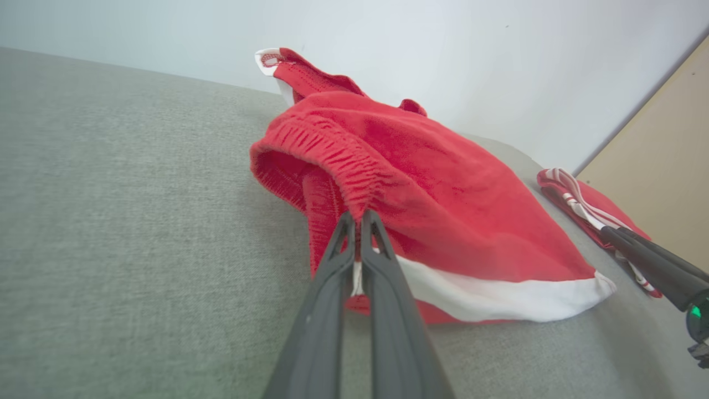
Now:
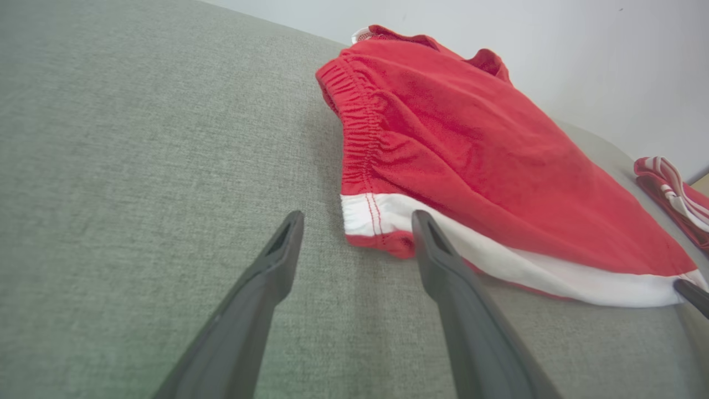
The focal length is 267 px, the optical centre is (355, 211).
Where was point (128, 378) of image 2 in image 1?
out of view
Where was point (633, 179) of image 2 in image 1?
[539, 190]
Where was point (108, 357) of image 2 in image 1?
out of view
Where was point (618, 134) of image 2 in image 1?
[519, 135]
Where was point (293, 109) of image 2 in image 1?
[142, 212]
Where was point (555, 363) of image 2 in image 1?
out of view
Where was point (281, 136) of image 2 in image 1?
[119, 264]
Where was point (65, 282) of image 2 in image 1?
out of view
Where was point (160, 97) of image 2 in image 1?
out of view
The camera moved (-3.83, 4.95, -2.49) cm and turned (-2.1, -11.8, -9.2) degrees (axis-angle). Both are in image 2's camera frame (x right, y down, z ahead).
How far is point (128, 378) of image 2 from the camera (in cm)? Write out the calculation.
Same point in image 1: out of view, so can't triangulate
Depth by eye ≈ 8.2 cm
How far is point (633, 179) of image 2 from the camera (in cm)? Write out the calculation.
Same point in image 1: (539, 190)
Lens distortion: too large to triangulate
Depth by eye ≈ 35.1 cm
